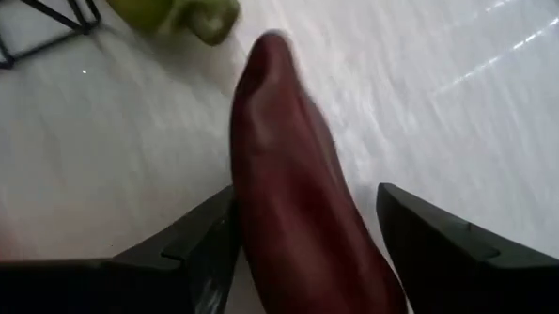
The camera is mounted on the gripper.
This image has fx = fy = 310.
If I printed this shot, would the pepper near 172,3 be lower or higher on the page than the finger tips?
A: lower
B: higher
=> B
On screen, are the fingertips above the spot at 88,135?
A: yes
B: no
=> B
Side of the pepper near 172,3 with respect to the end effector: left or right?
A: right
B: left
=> B
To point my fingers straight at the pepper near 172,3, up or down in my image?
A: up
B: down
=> A
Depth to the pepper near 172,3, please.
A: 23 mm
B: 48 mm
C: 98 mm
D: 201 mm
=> C
